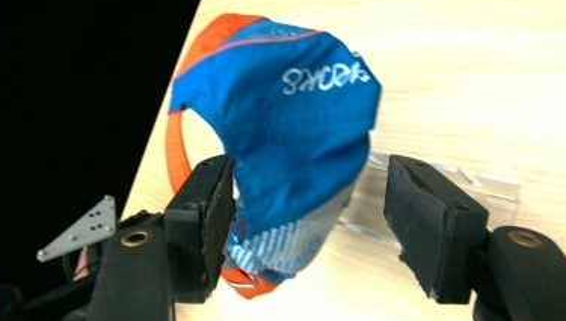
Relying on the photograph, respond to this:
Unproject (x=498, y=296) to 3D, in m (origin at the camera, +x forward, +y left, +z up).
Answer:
(0.064, -0.043, -0.027)

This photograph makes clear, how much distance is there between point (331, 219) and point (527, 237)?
115 mm

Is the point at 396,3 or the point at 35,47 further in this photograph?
the point at 35,47

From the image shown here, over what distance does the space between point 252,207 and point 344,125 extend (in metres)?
0.06

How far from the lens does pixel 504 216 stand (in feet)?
0.87

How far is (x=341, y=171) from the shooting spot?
17.0 centimetres

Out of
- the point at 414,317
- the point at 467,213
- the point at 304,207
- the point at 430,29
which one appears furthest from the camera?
the point at 430,29

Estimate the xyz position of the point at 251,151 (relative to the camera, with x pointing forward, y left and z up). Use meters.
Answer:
(0.154, 0.015, 0.004)

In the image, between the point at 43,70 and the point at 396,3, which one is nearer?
the point at 396,3

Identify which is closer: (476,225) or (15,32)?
(476,225)

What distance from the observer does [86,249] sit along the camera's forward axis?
0.36 metres

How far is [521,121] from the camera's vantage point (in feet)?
0.90

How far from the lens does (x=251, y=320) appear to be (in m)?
0.38

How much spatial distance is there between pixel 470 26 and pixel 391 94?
0.10m

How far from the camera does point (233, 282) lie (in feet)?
0.67

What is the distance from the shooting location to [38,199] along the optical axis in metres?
1.02

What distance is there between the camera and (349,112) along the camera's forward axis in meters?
0.16

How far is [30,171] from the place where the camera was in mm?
990

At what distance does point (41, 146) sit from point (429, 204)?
1210mm

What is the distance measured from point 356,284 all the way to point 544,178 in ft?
0.60

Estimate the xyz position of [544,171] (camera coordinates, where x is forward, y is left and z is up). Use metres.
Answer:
(0.257, -0.206, -0.008)

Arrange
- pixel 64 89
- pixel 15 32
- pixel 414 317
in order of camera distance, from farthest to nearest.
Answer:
pixel 64 89 → pixel 15 32 → pixel 414 317

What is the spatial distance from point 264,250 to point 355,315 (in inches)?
7.90
